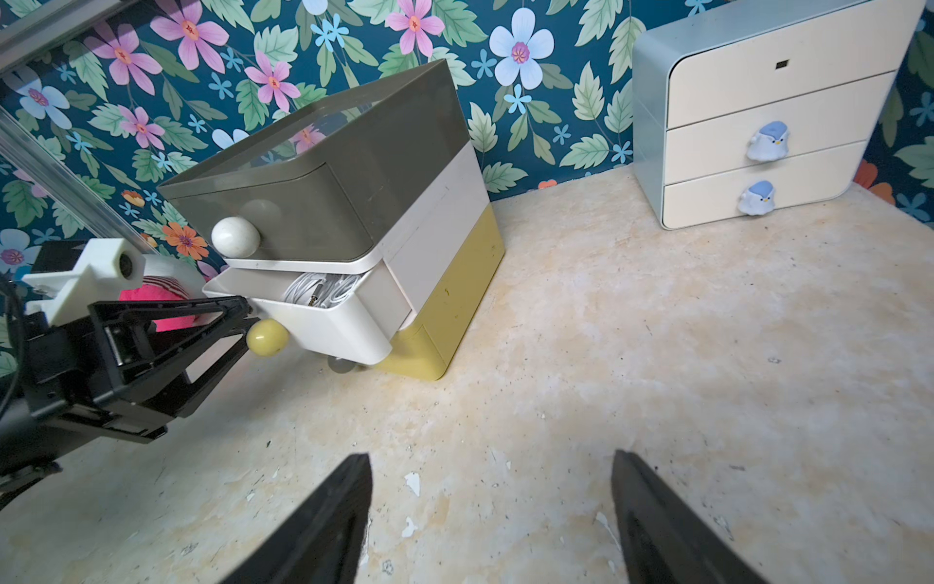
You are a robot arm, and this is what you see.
* **gripper advance to level with the drawer box at pixel (832, 116) (millimetres):** 264
* **sideways and up-down end effector shift to the drawer box at pixel (832, 116) (millimetres):** 310 to the right; 83 up
* **gap fingertips the yellow ball knob at pixel (267, 337) (millimetres):** 245
